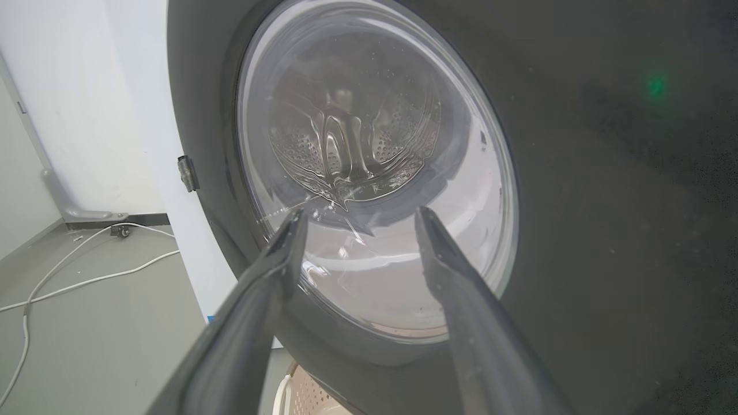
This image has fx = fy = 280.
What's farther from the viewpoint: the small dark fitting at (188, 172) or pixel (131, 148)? Probably pixel (131, 148).
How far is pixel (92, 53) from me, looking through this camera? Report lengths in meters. It's about 0.774 m away.
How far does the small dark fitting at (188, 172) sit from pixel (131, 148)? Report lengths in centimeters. Roughly 79.1 cm.
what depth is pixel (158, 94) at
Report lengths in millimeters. About 345 mm from the camera.
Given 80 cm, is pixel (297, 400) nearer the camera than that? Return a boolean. True
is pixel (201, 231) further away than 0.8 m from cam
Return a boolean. False
